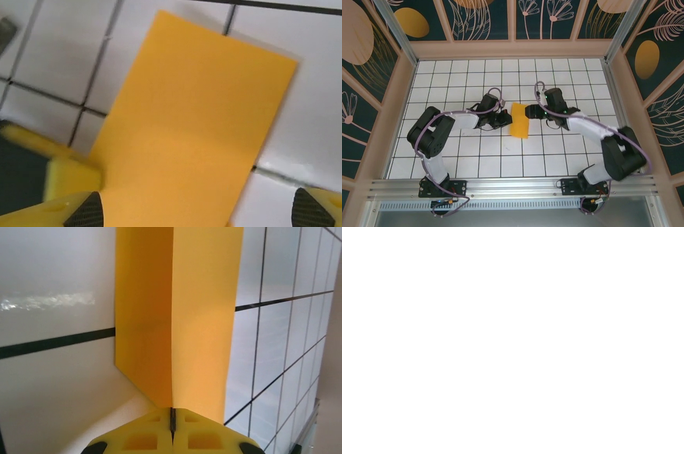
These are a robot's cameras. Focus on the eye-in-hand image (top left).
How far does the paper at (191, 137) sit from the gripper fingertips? Straight-line range from the fingertips to the paper at (191, 137): 105 millimeters.
